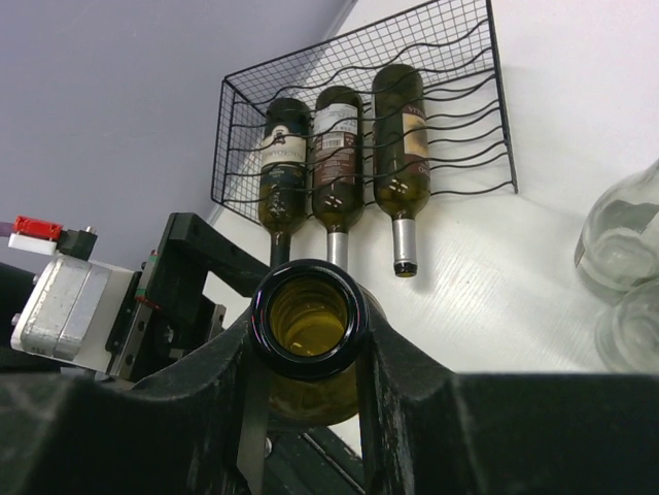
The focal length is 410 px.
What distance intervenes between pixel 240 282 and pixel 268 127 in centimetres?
39.9

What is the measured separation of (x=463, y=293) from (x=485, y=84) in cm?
30.3

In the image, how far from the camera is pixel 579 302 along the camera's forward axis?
45.1 centimetres

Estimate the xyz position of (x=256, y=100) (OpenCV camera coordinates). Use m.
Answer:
(-0.138, -0.272, 0.735)

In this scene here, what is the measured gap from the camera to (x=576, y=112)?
1.667ft

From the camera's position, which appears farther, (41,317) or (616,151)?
(616,151)

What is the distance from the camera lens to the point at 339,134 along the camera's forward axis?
55.7 cm

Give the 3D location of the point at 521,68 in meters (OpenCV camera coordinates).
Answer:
(0.263, -0.251, 0.556)

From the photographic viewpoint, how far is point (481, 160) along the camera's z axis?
1.789 feet

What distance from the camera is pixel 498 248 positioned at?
0.505m

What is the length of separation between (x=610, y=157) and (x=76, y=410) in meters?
0.580

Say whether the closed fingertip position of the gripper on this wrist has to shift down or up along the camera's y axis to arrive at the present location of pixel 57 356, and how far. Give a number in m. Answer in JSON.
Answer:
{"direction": "down", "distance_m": 0.029}

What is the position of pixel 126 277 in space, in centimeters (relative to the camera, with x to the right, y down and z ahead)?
(-11.1, 1.5, 21.7)

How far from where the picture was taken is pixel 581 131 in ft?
1.638

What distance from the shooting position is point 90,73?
522mm

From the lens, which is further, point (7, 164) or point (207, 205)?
point (207, 205)

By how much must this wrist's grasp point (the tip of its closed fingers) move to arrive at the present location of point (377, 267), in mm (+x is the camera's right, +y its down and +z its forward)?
(69, 5, 421)

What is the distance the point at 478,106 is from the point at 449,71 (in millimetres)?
75

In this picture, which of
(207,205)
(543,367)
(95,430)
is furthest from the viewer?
(207,205)

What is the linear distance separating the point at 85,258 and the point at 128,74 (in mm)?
471

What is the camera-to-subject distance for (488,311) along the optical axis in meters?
0.491

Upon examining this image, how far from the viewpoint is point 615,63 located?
0.504 meters

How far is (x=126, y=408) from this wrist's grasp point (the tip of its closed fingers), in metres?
0.117

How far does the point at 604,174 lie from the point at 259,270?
0.431 m

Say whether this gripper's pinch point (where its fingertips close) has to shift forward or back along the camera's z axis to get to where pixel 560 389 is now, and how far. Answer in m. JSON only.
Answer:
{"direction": "back", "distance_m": 0.114}

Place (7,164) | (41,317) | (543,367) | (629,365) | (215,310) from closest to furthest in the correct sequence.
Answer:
(41,317) < (215,310) < (629,365) < (543,367) < (7,164)

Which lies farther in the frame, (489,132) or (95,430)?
(489,132)
